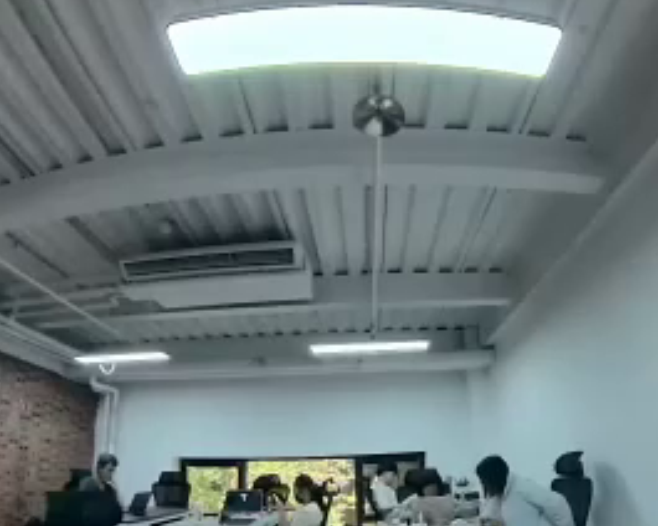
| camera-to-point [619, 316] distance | 5.8 ft |
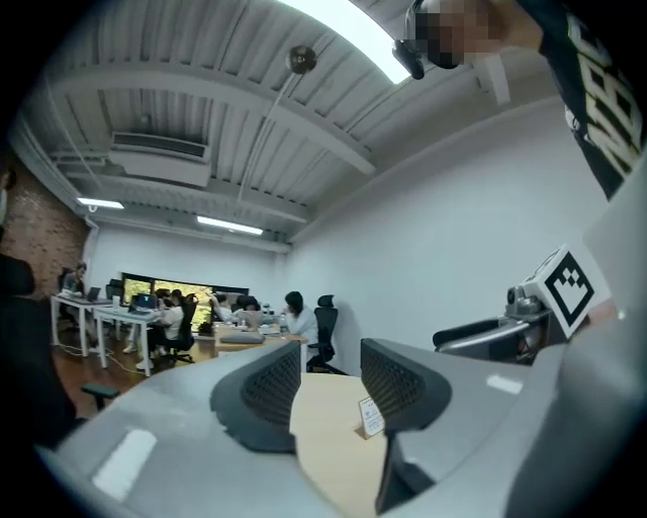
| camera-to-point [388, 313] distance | 4.8 ft |
